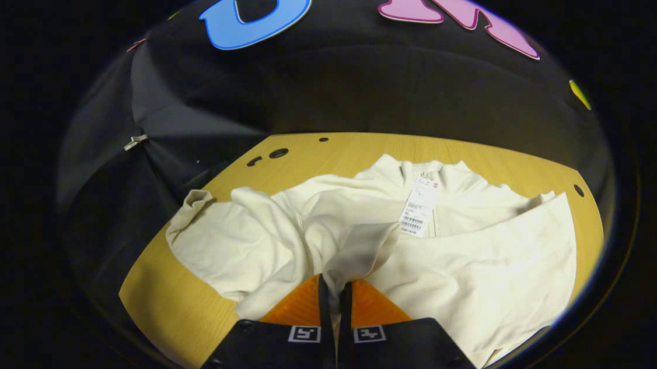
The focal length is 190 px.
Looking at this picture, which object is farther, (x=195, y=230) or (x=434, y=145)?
(x=434, y=145)

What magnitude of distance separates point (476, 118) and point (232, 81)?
63.0 centimetres

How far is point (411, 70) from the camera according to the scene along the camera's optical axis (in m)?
0.29

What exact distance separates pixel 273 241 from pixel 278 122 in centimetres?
39.8

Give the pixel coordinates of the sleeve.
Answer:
[361,248]

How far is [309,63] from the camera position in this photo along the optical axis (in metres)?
0.32

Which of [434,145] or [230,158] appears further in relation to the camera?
[230,158]

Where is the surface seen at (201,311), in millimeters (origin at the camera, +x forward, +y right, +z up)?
(147, -174, -188)

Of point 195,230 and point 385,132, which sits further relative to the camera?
point 385,132

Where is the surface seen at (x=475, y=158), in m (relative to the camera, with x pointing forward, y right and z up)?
(0.316, 0.325, 0.072)

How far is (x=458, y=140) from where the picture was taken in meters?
0.39

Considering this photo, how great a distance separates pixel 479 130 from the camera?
13.22 inches

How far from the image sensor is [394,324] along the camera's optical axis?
5.8 cm

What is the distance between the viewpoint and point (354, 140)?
465 millimetres

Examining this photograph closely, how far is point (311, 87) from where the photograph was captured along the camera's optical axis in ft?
1.23

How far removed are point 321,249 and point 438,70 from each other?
0.44 m

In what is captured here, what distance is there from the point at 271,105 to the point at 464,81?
484mm

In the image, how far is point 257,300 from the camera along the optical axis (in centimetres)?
12.3
